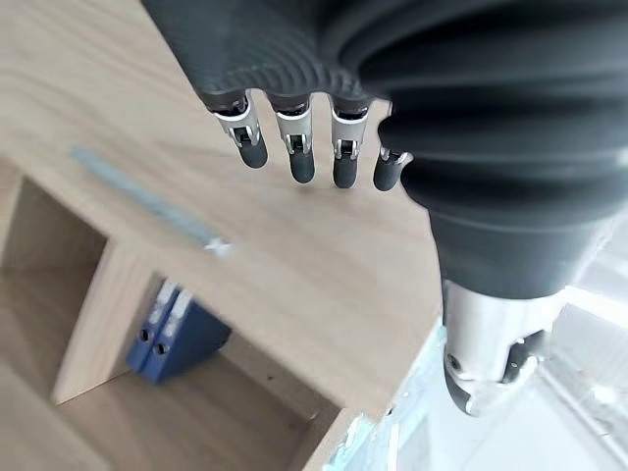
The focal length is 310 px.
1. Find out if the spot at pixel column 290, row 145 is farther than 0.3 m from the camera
Nope.
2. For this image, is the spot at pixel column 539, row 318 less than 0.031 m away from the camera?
Nope.
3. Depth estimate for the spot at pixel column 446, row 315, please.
0.080 m.
